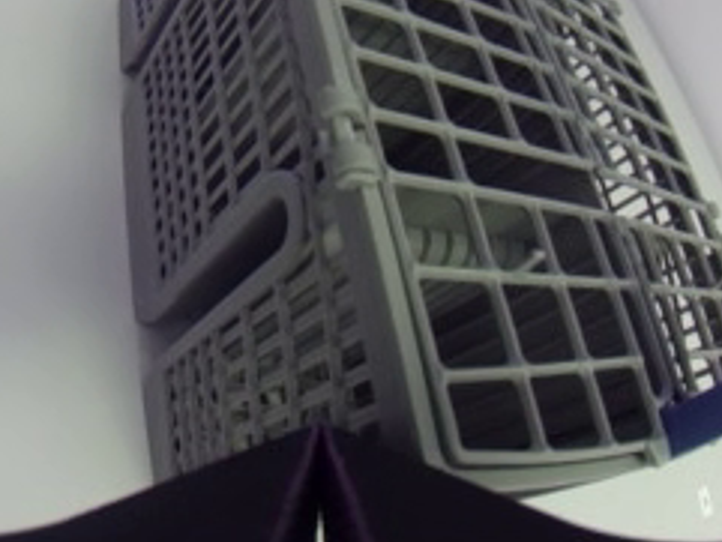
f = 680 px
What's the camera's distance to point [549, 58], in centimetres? 17.7 centimetres
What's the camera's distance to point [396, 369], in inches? 4.3 inches
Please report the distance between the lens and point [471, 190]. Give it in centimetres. 13.3 centimetres
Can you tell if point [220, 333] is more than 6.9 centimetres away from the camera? yes
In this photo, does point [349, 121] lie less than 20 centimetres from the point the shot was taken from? yes
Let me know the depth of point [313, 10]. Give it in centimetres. 12.9 centimetres
